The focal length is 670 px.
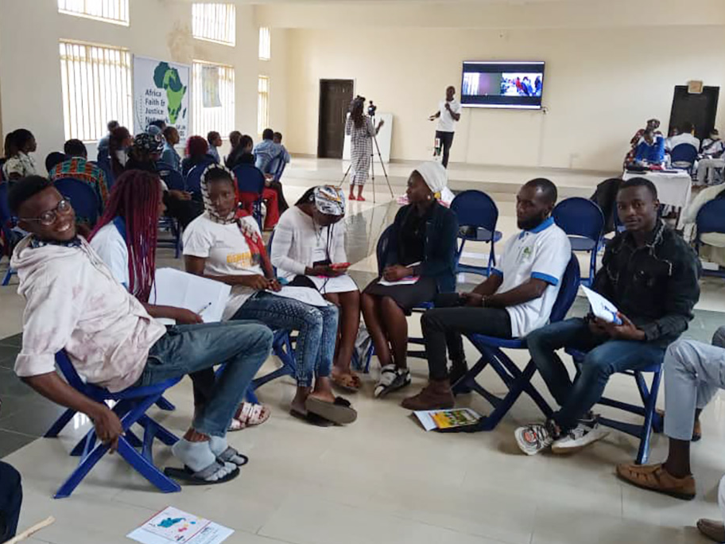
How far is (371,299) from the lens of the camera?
333 cm

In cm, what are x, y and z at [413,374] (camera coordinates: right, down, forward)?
(27, 55, 358)

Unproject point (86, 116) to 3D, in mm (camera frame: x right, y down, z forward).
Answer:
(-3956, -2226, 9611)

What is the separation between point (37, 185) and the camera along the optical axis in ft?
6.45

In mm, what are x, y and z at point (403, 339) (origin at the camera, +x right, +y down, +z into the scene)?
(201, 330, 3294)

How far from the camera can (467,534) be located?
2.15 metres

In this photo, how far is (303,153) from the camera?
54.8 ft

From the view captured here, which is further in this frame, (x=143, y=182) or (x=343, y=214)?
(x=343, y=214)

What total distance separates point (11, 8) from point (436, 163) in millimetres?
6825

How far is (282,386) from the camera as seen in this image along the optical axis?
10.9 feet

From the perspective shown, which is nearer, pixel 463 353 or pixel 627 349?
pixel 627 349

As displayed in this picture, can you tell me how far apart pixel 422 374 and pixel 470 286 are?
2055 mm

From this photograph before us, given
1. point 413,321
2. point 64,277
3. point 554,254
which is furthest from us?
point 413,321

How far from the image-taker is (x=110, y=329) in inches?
82.5

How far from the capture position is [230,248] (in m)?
2.96

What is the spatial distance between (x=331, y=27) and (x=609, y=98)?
19.8ft

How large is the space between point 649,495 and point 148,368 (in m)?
1.82

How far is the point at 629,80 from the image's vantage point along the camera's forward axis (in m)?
13.9

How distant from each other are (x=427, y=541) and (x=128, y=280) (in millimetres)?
1366

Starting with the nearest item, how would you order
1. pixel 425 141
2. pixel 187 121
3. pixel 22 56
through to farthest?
pixel 22 56 < pixel 187 121 < pixel 425 141

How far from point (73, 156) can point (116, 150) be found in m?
0.39

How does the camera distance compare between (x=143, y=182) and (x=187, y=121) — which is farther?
(x=187, y=121)

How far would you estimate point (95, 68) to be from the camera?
963 cm
